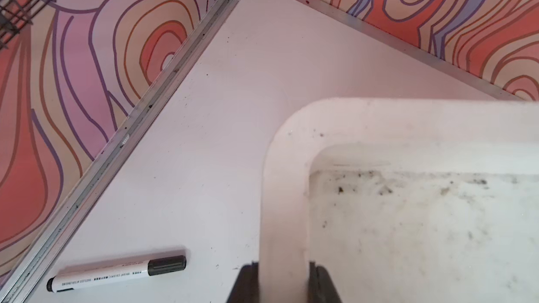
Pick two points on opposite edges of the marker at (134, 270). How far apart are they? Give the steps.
Real size ≈ 14.6 cm
Edges: (46, 285), (185, 262)
Size in the image = √((185 - 46)² + (285 - 262)²) = 141 px
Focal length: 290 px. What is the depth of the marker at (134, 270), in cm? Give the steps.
Distance from the camera = focal length · real size / size in the image = 290 · 14.6 / 141 = 30.0 cm
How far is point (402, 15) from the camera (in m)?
0.425
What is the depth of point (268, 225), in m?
0.085
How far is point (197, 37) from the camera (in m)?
0.485
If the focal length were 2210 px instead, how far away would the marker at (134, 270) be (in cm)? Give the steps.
Distance from the camera = focal length · real size / size in the image = 2210 · 14.6 / 141 = 228.8 cm
